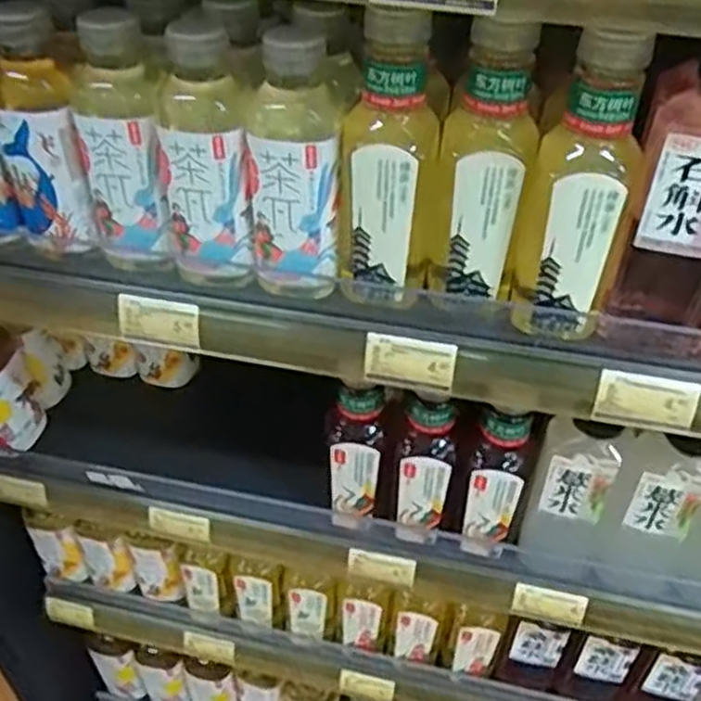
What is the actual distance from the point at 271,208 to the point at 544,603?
46.0cm

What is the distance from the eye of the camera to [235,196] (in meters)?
0.516

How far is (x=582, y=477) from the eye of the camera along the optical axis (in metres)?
0.604

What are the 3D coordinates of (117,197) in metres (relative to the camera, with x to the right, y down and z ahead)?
(-0.172, -0.113, 0.545)

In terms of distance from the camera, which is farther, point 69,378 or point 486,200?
point 69,378

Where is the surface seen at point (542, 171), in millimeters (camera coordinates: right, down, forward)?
(122, -114, 468)

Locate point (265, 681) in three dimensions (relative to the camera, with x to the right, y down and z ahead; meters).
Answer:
(-0.121, 0.473, 1.051)

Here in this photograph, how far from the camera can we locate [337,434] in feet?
2.176

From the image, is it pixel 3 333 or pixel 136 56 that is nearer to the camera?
pixel 136 56

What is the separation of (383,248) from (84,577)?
2.275ft

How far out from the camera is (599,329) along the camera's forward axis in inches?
20.65

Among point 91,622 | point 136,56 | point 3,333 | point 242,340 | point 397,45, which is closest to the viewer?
point 397,45

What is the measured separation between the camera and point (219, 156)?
49.5 centimetres

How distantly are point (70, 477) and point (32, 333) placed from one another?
160 mm

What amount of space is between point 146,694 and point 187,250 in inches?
34.54

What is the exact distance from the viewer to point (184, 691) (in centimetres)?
111.2

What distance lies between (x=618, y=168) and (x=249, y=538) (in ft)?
1.714

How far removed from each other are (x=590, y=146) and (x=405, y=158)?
0.113 meters

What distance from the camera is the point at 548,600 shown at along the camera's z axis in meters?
0.704

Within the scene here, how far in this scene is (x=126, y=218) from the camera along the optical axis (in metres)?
0.561

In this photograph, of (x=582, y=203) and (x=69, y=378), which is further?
(x=69, y=378)

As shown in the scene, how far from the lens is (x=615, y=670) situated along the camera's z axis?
31.12 inches

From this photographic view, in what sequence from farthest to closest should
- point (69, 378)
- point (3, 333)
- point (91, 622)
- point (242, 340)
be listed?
1. point (91, 622)
2. point (69, 378)
3. point (3, 333)
4. point (242, 340)
